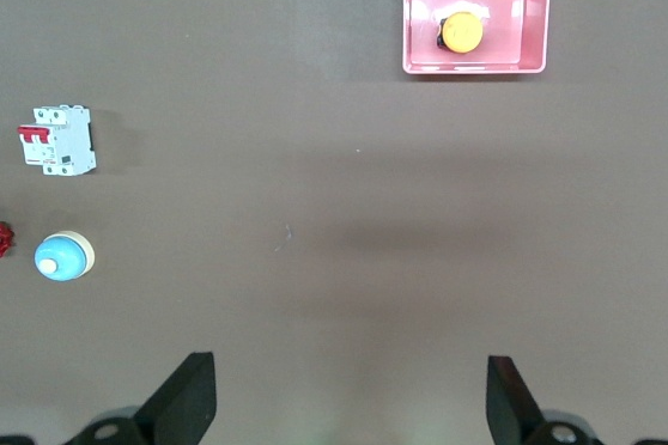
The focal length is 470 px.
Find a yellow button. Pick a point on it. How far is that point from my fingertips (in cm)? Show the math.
Where the fingertips would meet: pixel (355, 367), depth ≈ 16.4 cm
Yellow button: pixel (461, 30), depth ≈ 44.9 cm
Ahead = object depth − fingertip depth = 44.9 − 16.4 = 28.5 cm
Right of the fingertips ≈ 8.4 cm
Down from the fingertips ≈ -22.4 cm
Distance = √(ahead² + right² + down²) = √(28.5² + 8.4² + (-22.4)²) = 37.2 cm
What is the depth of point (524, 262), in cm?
59.7
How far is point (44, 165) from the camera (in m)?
0.52
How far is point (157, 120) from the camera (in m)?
0.56
